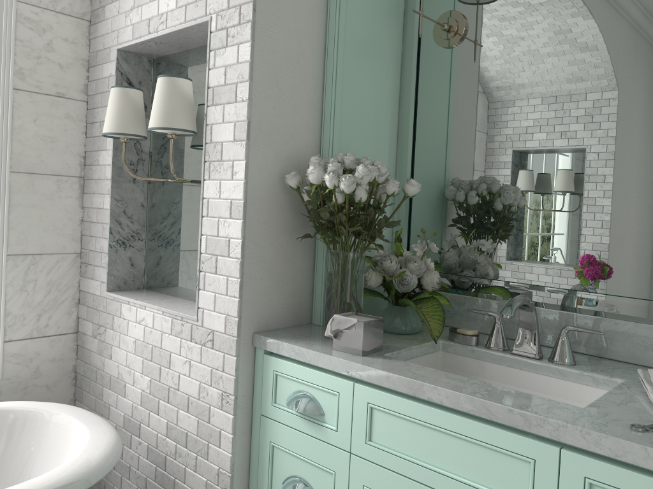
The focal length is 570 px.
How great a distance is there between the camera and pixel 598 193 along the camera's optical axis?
6.22ft

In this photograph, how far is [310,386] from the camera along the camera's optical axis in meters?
1.79

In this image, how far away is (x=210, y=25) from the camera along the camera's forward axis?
2.05 m

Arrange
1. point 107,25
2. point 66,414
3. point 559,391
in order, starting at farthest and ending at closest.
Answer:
1. point 107,25
2. point 66,414
3. point 559,391

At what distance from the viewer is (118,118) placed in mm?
2306

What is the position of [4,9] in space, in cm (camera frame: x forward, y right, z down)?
(243, -138, -91)

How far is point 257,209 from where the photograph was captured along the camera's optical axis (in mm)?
1955

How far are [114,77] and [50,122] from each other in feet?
1.22

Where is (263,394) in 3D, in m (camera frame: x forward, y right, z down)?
(1.93, -0.22, 0.60)

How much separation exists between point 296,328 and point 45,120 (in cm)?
153

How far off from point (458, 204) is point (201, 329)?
1.10 meters

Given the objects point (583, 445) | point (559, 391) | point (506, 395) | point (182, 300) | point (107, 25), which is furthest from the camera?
point (107, 25)

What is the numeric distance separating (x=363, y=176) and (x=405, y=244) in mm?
670

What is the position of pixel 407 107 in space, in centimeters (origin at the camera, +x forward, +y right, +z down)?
(240, 35, -48)

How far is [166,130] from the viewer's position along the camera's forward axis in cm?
222

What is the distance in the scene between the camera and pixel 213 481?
1.99m

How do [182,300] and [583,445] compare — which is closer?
[583,445]

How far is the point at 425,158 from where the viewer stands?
7.73ft

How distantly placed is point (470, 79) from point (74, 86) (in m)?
1.81

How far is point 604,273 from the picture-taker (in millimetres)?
1878

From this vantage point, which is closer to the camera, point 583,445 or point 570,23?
point 583,445

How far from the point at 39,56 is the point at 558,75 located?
2.19 metres

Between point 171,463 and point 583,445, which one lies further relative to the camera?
point 171,463
